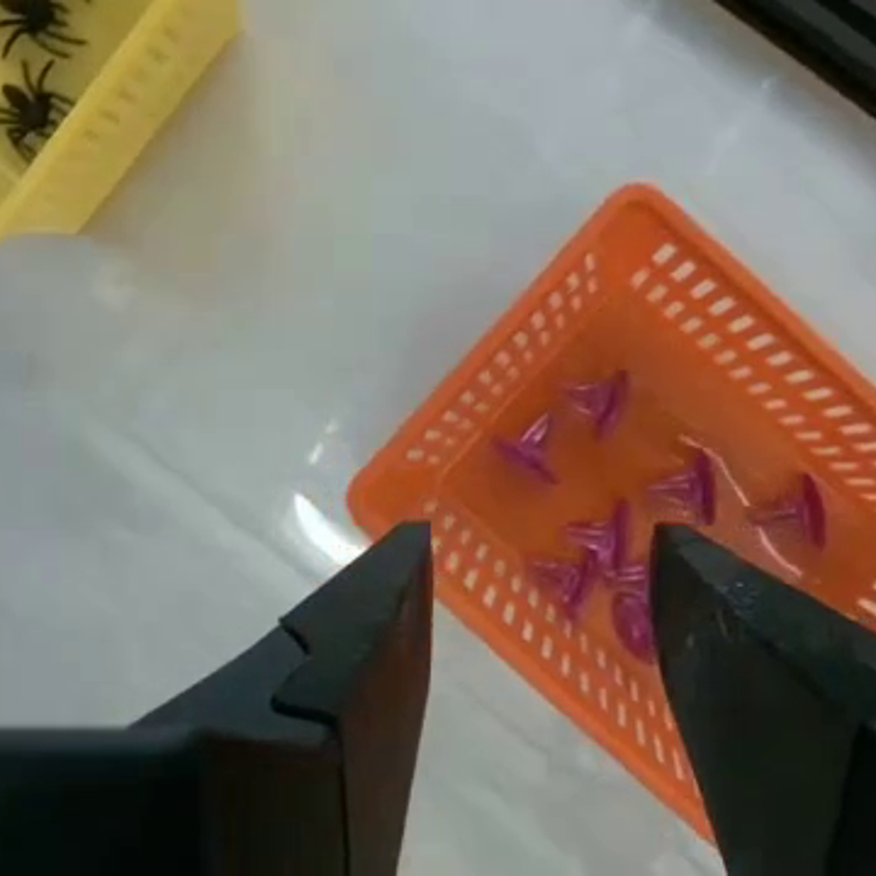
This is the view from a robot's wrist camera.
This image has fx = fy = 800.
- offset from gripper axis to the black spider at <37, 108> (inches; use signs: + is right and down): (-6.0, -2.6)
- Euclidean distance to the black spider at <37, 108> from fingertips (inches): 9.4
